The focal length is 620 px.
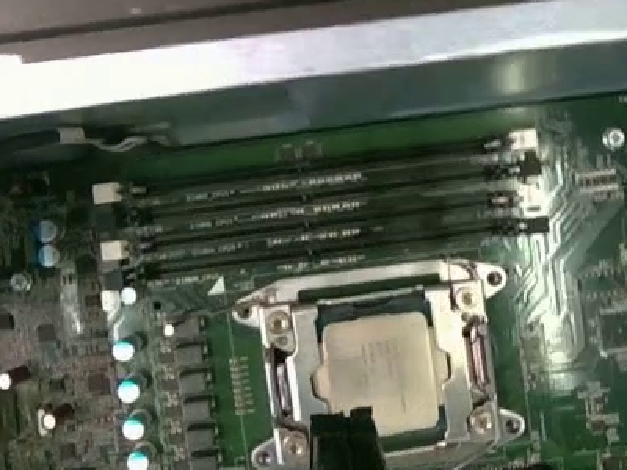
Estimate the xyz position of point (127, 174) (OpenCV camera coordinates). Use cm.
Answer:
(-6.9, -2.2, 22.8)

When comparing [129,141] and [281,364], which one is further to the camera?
[281,364]

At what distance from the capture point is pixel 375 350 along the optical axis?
0.745ft

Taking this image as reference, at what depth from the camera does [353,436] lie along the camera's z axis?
142 mm

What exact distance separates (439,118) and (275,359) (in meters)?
0.107

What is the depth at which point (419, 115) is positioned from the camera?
22.4 cm

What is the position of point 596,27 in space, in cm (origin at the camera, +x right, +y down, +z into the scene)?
(3.8, -2.8, 8.2)

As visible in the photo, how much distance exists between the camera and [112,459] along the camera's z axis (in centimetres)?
23.6

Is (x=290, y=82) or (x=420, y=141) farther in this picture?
(x=420, y=141)

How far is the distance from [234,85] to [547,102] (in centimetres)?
18.0

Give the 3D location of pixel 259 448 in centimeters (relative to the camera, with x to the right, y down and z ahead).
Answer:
(-2.0, 7.9, 23.5)

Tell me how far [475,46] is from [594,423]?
201 millimetres

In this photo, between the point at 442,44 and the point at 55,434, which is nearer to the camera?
the point at 442,44

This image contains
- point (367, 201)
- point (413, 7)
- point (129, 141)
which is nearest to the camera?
point (413, 7)

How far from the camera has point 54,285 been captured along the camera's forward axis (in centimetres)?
23.2

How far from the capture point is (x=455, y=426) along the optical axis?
23.1 cm

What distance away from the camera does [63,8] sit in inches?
3.17

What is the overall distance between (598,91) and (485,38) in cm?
16.6

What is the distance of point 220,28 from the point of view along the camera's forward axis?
8.2 cm

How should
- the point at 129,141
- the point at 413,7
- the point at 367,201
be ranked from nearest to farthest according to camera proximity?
the point at 413,7
the point at 129,141
the point at 367,201

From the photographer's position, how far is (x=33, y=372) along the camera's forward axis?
23.4cm

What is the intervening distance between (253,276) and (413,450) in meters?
0.087

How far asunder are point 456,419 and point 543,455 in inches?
1.52
